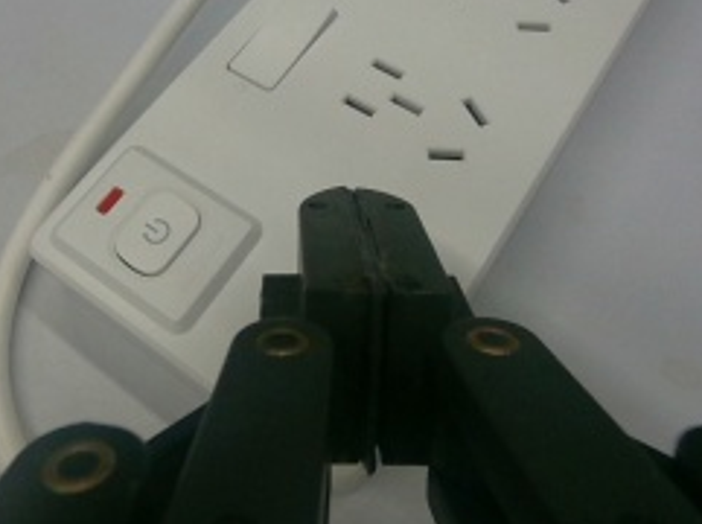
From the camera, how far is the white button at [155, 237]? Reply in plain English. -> Seen from the camera, the white button at [155, 237] lies at a depth of 5.2 inches.
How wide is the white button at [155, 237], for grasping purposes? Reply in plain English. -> The white button at [155, 237] is roughly 0.7 inches across.
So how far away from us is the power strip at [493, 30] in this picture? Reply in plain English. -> As far as I can tell, the power strip at [493, 30] is 6.1 inches from the camera.
